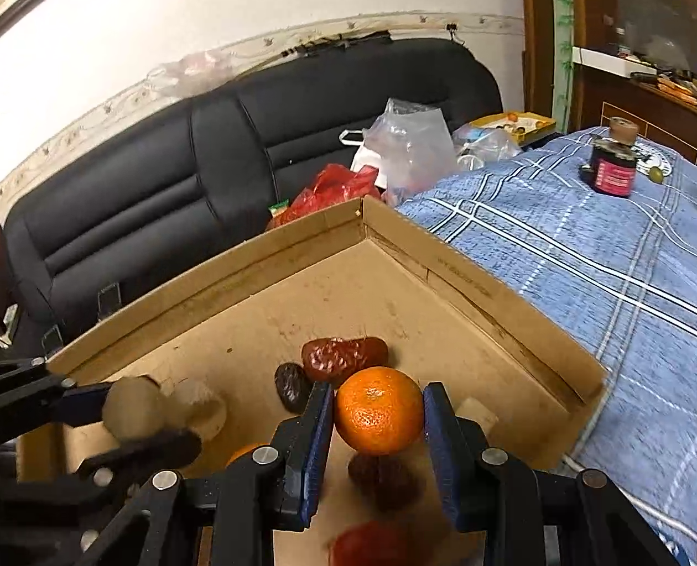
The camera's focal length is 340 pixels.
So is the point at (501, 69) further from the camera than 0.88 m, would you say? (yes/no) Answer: yes
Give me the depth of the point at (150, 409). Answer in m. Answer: approx. 0.112 m
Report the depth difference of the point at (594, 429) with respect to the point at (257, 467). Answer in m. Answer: approx. 0.058 m
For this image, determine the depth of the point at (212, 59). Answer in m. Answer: approx. 0.765 m
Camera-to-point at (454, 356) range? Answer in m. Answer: approx. 0.181 m
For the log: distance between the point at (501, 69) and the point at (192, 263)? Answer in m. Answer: approx. 1.448 m
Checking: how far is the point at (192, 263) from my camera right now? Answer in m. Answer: approx. 0.897 m
